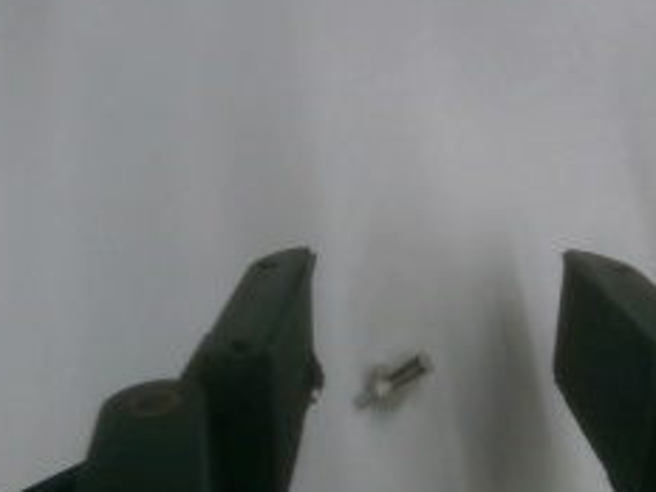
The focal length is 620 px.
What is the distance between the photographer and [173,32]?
0.147 metres

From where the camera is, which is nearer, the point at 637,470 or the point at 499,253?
the point at 637,470

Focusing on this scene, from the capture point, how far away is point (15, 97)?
14.8 cm

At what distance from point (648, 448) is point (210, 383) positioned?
0.168 ft

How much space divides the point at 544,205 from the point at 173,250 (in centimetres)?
7.9

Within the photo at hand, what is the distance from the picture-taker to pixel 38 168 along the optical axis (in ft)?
0.471

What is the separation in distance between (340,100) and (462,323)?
56mm

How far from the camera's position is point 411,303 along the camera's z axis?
126 millimetres

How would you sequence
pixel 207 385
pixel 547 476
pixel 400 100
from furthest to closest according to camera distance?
1. pixel 400 100
2. pixel 547 476
3. pixel 207 385

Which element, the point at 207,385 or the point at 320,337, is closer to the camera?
the point at 207,385

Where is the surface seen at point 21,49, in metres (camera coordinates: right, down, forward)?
(-0.072, -0.046, 0.151)

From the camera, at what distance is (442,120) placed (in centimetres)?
13.4

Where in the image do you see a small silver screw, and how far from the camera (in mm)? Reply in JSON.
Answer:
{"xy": [391, 380], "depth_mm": 122}

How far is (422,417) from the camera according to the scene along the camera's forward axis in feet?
0.394

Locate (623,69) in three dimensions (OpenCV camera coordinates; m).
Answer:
(0.065, -0.039, 0.131)

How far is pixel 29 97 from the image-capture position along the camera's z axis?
0.148 metres

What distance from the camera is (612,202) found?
0.124 m
